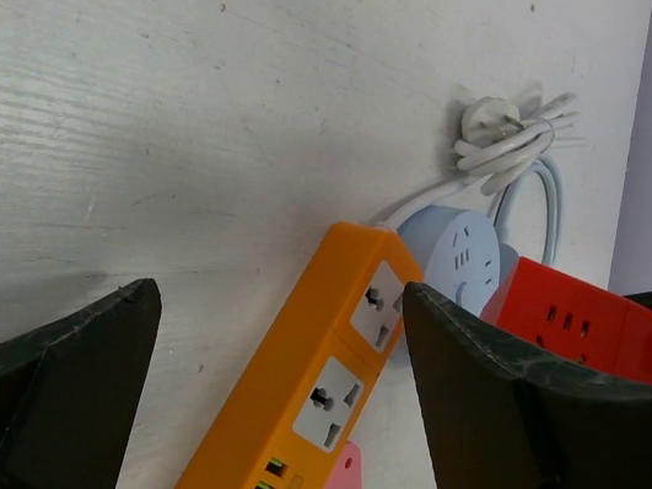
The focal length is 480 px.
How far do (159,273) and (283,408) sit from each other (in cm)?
7.1

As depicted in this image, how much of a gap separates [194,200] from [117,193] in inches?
1.17

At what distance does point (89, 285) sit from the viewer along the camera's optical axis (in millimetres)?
152

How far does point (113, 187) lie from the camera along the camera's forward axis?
0.502ft

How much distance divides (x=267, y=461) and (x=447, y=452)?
0.316 feet

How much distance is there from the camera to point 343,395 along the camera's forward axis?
213 millimetres

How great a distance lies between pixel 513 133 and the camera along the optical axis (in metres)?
0.299

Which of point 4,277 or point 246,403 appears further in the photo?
point 246,403

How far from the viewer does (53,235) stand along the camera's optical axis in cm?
14.1

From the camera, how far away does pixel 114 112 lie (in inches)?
5.90

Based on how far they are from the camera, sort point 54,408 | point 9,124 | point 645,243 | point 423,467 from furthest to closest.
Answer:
point 645,243, point 423,467, point 9,124, point 54,408

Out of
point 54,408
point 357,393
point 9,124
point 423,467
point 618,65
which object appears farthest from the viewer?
point 618,65

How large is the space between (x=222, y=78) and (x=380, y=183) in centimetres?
11.1

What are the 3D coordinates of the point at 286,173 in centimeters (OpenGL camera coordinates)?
(-1.7, 3.1, -21.0)

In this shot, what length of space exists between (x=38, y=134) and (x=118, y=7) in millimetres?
48

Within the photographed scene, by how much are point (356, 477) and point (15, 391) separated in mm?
220

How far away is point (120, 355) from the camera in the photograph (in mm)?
116

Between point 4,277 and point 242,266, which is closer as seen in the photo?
point 4,277

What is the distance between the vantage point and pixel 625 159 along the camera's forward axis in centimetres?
66.3

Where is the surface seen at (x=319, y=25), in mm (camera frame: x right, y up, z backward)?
(-3, 97, -211)

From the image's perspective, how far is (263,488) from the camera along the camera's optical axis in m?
0.187

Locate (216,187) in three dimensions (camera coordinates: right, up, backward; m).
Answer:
(-0.042, 0.022, -0.184)

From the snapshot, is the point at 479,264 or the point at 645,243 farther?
the point at 645,243
